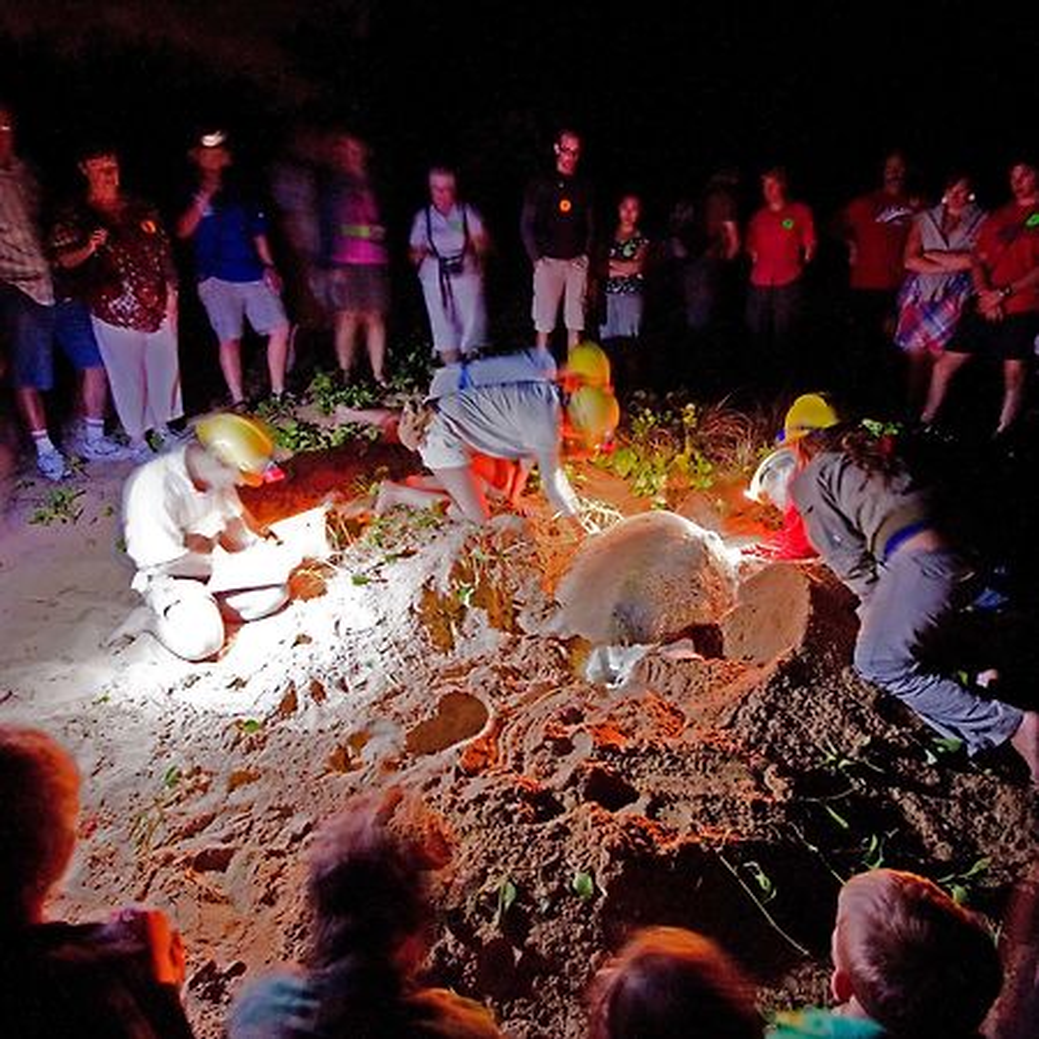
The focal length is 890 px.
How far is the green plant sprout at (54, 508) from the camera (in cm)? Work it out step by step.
Edges: (33, 509), (83, 509)
Physical size ≈ 33.8 cm
Apparent size = 83 - 33 = 50 px
Depth = focal length × physical size / apparent size = 890 × 33.8 / 50 = 601.6 cm
